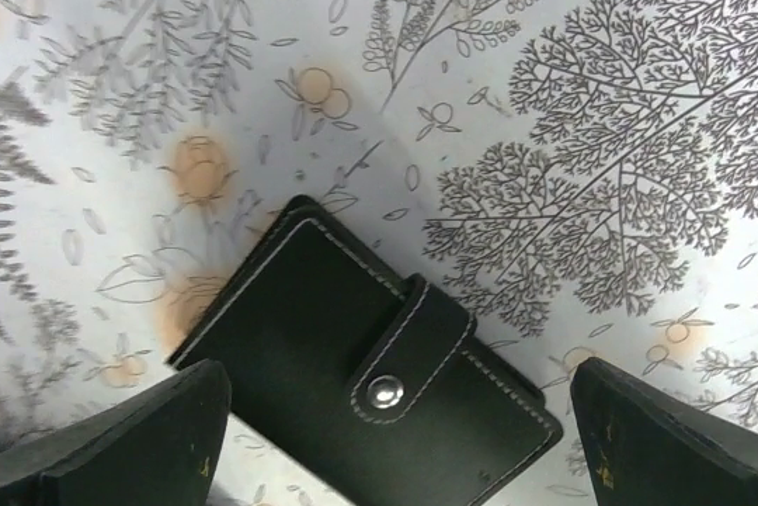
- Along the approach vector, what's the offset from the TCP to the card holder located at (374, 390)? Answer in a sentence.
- In the gripper's forward direction, the gap from the tips to the card holder located at (374, 390) measures 0.5 in.
